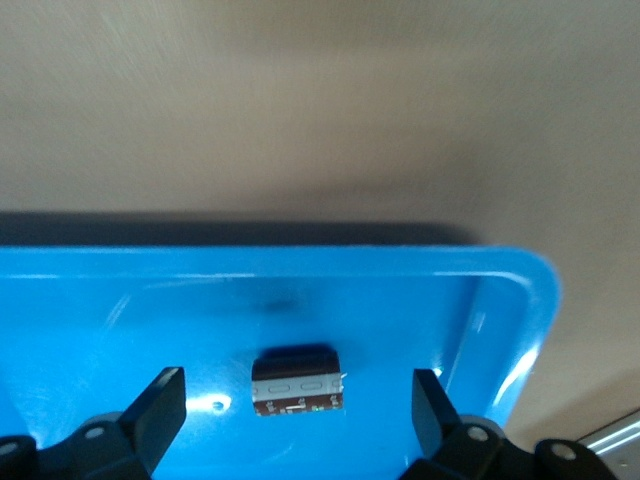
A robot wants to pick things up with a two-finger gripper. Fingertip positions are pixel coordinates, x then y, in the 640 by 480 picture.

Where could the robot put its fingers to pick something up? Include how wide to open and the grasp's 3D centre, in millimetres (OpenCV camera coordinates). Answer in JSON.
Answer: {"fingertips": [[234, 358], [354, 375]], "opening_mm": 68, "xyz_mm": [-15, 68, 212]}

